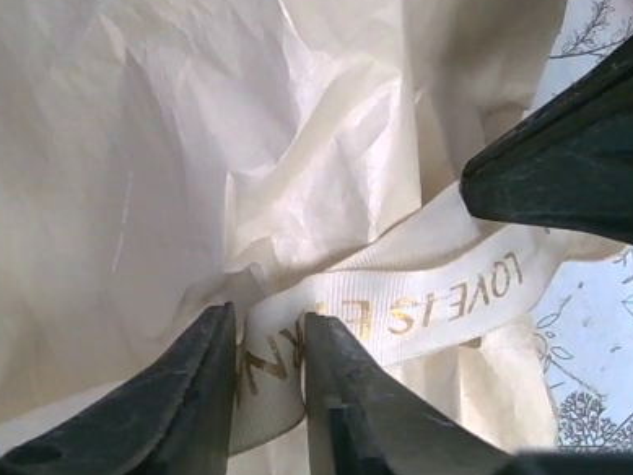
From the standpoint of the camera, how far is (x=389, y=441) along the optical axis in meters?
0.08

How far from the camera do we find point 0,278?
0.520 feet

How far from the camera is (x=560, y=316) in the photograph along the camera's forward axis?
274 mm

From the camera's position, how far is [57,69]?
0.466ft

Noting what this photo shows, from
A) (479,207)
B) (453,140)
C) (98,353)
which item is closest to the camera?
(98,353)

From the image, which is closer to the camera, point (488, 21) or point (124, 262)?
point (124, 262)

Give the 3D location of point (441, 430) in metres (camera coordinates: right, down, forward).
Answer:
(0.015, 0.023, 0.085)

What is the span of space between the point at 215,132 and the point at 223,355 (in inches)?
1.71

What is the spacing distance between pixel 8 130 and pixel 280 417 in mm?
86

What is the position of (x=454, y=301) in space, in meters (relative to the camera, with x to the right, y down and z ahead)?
(0.032, 0.015, 0.165)

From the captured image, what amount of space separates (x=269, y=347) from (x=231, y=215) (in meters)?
0.03

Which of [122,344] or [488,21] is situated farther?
[488,21]

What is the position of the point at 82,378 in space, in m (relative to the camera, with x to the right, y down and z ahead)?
(-0.056, 0.033, 0.162)

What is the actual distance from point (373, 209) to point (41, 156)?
73 mm

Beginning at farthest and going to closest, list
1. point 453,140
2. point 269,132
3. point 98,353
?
1. point 453,140
2. point 98,353
3. point 269,132

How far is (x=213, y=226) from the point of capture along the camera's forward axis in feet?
0.46

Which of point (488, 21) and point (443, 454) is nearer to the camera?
point (443, 454)

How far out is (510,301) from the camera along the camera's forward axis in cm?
17.8

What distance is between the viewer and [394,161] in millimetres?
148

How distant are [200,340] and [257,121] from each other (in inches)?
1.76

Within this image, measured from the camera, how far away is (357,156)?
0.472 ft

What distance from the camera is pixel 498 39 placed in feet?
0.65

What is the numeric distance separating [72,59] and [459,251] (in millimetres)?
98
